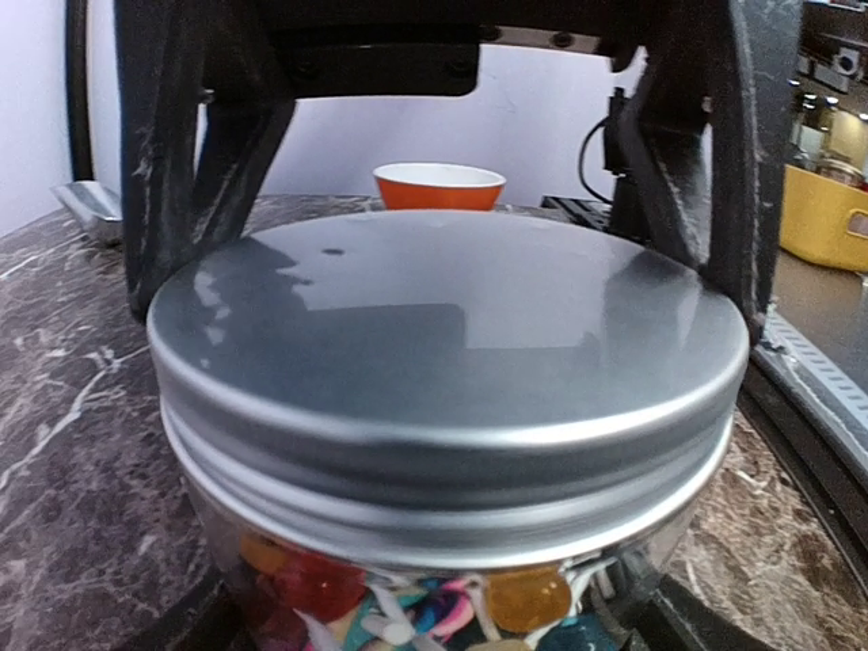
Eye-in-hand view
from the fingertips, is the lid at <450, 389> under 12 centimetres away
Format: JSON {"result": true}
